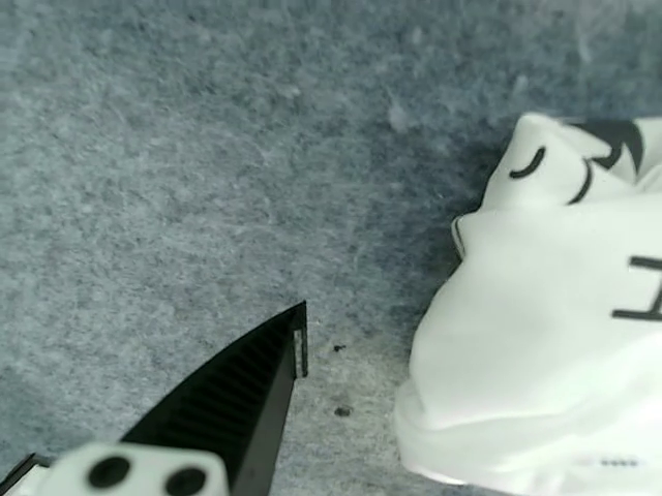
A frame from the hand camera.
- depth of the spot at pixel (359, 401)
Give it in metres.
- 0.213 m.
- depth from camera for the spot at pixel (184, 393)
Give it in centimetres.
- 9.3 cm.
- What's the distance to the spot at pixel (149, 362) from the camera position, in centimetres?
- 21.0 cm.
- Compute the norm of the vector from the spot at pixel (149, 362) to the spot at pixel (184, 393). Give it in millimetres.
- 130 mm.
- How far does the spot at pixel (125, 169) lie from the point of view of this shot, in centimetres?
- 16.6 cm.
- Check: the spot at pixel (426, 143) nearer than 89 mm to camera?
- No.
